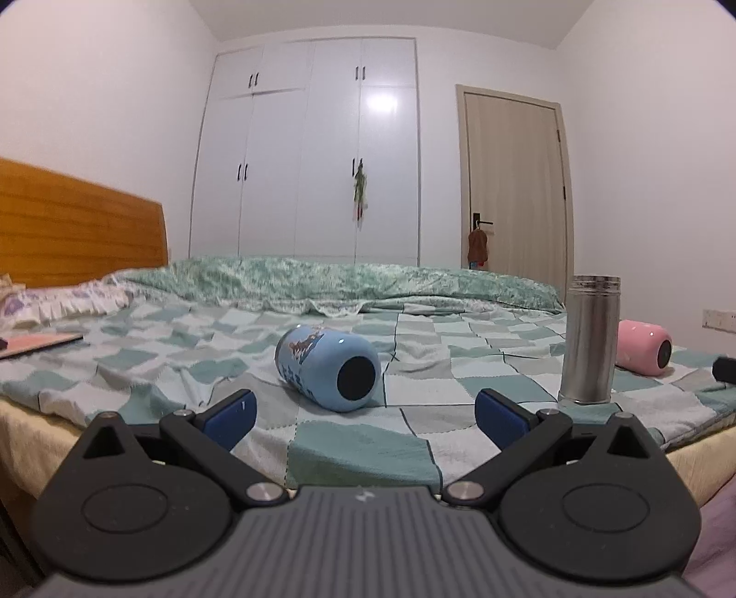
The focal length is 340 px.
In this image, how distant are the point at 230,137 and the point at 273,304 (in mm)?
1992

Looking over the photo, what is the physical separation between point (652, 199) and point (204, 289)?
2.350m

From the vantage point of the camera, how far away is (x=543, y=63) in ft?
7.173

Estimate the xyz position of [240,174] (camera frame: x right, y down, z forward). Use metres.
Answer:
(-0.967, -1.006, 2.357)

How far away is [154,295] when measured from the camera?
3.600 feet

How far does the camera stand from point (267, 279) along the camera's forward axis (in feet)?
4.231

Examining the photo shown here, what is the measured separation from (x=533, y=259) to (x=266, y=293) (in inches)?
78.00

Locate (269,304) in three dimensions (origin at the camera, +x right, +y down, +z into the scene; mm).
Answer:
(-313, -4, 1068)

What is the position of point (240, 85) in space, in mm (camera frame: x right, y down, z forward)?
(-1059, -1837, 2292)

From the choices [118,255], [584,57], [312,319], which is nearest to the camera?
[312,319]

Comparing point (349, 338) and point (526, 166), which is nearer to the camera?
point (349, 338)

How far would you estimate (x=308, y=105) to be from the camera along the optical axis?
2.294m

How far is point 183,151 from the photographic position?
2.169m

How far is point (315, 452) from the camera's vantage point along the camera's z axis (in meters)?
0.210

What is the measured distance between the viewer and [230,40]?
2249 mm

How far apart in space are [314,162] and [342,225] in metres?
0.527

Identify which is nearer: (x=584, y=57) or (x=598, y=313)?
(x=598, y=313)

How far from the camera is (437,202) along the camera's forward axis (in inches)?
91.56

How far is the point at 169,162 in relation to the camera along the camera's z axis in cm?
201.5

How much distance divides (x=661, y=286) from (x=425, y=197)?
1681 millimetres

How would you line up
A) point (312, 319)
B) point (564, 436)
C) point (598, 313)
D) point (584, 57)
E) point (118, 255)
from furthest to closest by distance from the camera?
point (584, 57) → point (118, 255) → point (312, 319) → point (598, 313) → point (564, 436)

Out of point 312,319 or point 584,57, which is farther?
point 584,57

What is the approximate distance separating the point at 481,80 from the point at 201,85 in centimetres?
231.7
